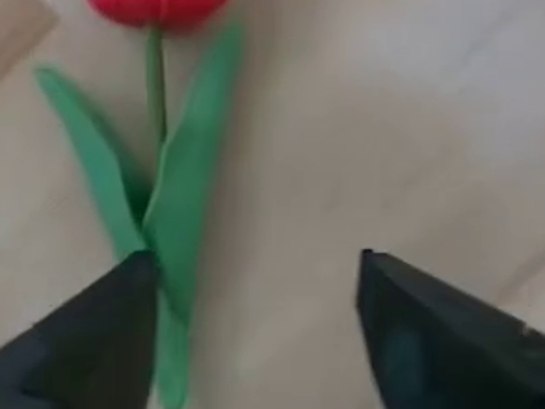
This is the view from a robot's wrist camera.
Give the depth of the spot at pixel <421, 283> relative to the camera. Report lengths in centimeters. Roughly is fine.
9cm.
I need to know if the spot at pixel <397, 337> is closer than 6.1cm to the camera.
No.
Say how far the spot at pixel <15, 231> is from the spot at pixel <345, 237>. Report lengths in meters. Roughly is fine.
0.10m.
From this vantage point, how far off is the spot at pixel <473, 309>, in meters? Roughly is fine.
0.09m.
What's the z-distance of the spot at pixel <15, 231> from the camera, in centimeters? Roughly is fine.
17cm.
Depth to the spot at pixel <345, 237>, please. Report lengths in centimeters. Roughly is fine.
18cm.
